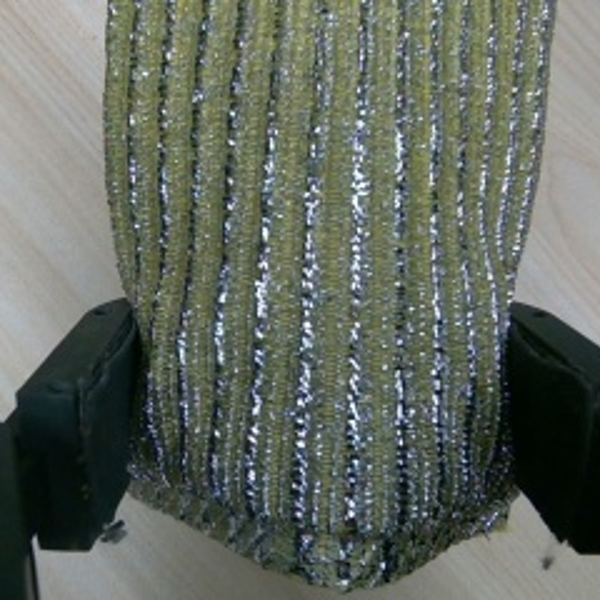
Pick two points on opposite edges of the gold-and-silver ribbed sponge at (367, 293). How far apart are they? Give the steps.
Physical size ≈ 5.8 cm
Edge pixels: (128, 293), (511, 293)
Size in pixels = 511 − 128 = 383 px
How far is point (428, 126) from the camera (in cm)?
7.1
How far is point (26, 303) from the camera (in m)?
0.16
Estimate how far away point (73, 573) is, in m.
0.14
